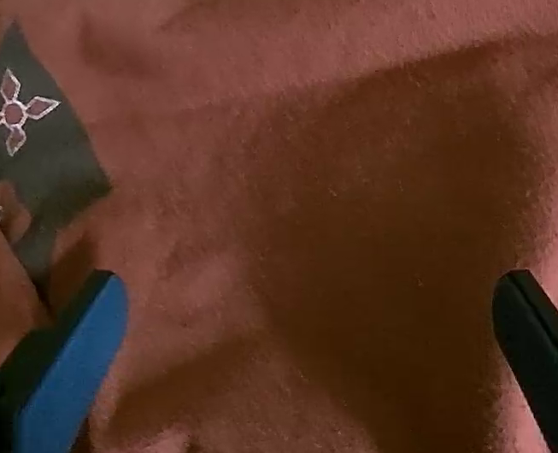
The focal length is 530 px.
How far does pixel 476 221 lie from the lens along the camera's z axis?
176 mm

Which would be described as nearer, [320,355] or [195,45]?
[320,355]

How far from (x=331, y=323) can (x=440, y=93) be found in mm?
104

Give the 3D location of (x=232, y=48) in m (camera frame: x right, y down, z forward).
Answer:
(-0.024, -0.087, 0.247)

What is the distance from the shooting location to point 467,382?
15.3cm

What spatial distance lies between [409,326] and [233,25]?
6.53 inches

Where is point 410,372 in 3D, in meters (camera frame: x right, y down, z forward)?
(0.043, 0.050, 0.169)

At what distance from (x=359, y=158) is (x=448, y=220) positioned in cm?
5.1

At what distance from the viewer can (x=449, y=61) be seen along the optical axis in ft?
0.690

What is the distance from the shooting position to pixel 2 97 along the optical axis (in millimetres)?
306

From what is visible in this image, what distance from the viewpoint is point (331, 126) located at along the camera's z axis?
0.757ft

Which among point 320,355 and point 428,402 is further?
point 320,355

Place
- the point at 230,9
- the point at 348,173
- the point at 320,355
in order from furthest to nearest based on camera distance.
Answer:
the point at 230,9
the point at 348,173
the point at 320,355

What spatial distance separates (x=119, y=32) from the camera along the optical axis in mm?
275

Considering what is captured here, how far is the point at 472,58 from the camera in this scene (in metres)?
0.205

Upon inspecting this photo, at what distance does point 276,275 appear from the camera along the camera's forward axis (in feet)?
0.718

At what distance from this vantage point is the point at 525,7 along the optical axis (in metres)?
0.191

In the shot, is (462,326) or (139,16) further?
(139,16)

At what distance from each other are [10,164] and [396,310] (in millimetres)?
247

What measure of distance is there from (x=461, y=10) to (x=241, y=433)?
0.191 meters

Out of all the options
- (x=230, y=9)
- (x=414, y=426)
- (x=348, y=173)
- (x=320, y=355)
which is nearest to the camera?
(x=414, y=426)

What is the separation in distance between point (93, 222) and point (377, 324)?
15.4 centimetres

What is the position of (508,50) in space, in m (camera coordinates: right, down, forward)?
(0.098, -0.072, 0.197)
